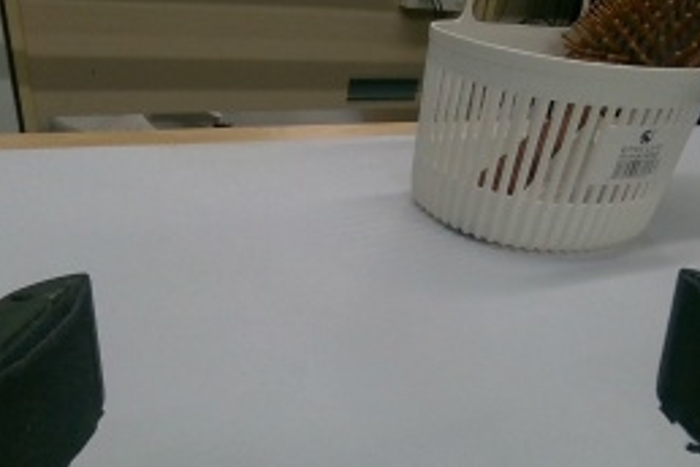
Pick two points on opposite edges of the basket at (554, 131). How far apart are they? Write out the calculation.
True size: about 14.7 cm
Edges: (429, 45), (660, 193)
Apparent size = sqrt((660 - 429)^2 + (193 - 45)^2) = 274 px
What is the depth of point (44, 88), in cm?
130.0
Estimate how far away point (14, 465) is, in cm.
6.7
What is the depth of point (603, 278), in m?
0.301
